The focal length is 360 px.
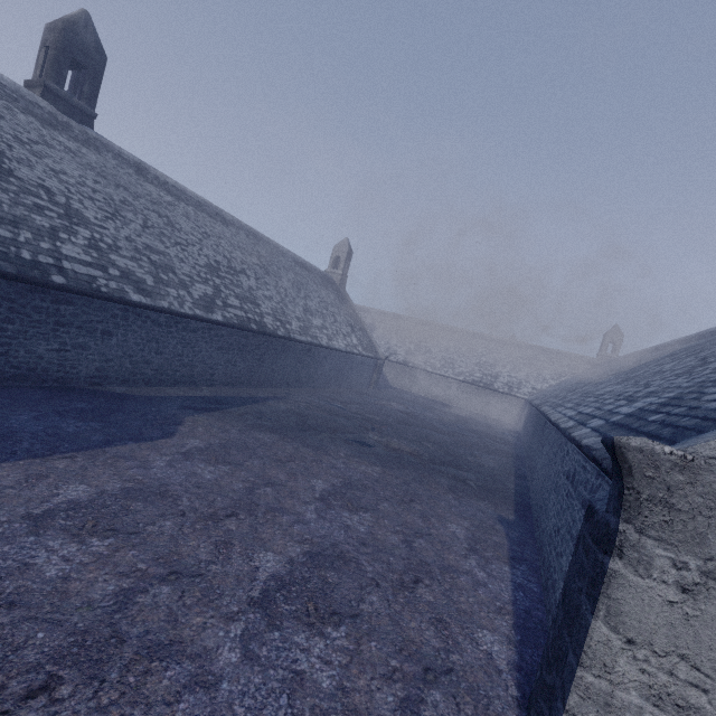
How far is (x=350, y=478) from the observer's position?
31.3 feet

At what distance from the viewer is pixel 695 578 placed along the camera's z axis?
2.75 metres

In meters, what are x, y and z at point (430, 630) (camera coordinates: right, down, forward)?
(0.98, 3.69, 4.85)

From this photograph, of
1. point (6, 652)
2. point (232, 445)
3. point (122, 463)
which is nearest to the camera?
point (6, 652)

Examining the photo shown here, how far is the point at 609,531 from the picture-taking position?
3.15m

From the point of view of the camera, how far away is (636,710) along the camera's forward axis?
283cm

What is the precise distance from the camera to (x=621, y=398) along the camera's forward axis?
8.80m

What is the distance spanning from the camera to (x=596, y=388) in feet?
45.3

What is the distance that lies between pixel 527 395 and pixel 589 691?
36.4 metres

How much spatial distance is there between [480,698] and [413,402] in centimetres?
2749

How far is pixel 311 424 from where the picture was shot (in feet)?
45.9

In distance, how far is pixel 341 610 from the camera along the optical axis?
15.6 ft

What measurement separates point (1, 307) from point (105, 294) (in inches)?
91.7

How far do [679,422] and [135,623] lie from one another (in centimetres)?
695

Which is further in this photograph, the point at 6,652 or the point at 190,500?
the point at 190,500

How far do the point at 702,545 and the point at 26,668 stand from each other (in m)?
5.65

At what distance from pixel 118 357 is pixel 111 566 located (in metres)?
9.08

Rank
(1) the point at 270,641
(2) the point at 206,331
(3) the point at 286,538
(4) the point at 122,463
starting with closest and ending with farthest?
(1) the point at 270,641 < (3) the point at 286,538 < (4) the point at 122,463 < (2) the point at 206,331

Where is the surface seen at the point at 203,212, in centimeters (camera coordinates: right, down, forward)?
(-849, -800, 1962)

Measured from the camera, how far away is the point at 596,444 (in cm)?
547

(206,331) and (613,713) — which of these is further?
(206,331)

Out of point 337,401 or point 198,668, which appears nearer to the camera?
point 198,668

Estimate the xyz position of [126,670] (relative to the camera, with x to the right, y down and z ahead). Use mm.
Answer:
(-2128, 2880, 3297)
